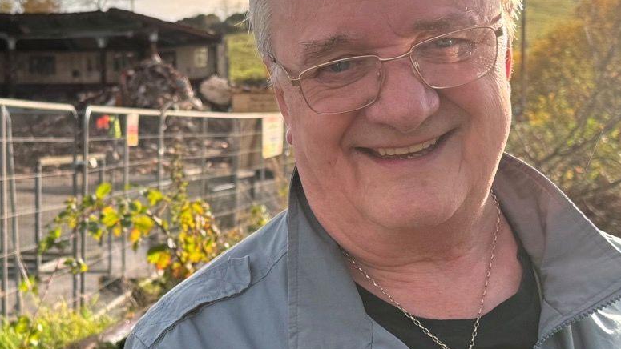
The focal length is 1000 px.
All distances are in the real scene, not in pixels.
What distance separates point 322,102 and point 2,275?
5.82m

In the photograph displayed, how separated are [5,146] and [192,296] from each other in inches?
255

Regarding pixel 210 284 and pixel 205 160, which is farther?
pixel 205 160

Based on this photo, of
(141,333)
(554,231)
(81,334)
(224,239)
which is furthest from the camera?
(224,239)

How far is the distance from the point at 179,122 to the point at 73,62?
3101cm

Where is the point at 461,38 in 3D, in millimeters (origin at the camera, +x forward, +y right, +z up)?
(1680, 233, 214)

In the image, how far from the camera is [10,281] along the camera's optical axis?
8.82 metres

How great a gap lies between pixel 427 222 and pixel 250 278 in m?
0.30

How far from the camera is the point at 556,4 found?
62.4 m

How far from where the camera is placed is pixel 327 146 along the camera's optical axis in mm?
1669

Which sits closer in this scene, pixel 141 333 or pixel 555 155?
pixel 141 333

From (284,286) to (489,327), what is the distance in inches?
15.0

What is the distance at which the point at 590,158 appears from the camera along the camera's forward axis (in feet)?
28.7

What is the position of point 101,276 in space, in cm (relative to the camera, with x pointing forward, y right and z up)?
(945, -201, -98)

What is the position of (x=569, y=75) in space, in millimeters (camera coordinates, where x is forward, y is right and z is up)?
(11077, 2619, 994)

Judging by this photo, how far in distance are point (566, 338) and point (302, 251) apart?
0.44 meters

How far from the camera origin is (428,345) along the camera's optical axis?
65.7 inches

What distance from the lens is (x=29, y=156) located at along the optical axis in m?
9.45

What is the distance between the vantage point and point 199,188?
11.0 metres

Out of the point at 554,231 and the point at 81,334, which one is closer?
the point at 554,231

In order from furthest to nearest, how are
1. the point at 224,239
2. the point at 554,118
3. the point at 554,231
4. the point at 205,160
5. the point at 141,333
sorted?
1. the point at 205,160
2. the point at 554,118
3. the point at 224,239
4. the point at 554,231
5. the point at 141,333

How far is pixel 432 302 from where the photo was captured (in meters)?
1.75

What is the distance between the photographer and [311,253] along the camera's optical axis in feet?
5.29
